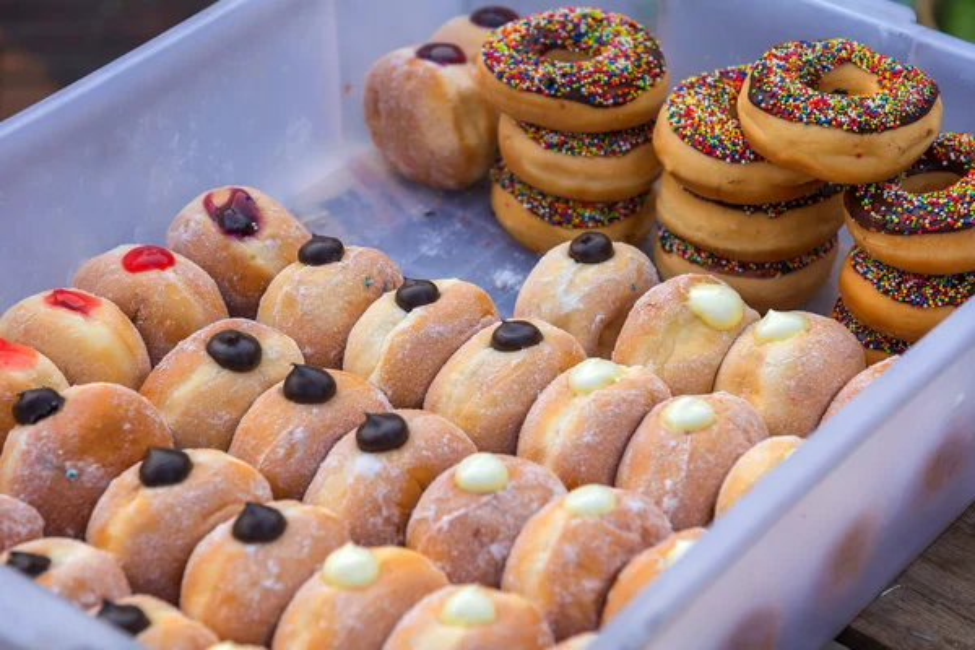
Looking through the camera, point x=749, y=221 is about 0.942 m away.
The depth gap between point x=200, y=546 and the farther doughnut near x=839, y=111 is 0.143 m.
Measured from the camera, the closer of point x=329, y=407 and point x=509, y=216 is point x=329, y=407.
Going straight from point x=749, y=221 to the doughnut near x=839, y=111 covers 0.086 m.
Measured point to point, point x=509, y=216 and point x=200, y=546 are 0.353 m apart.
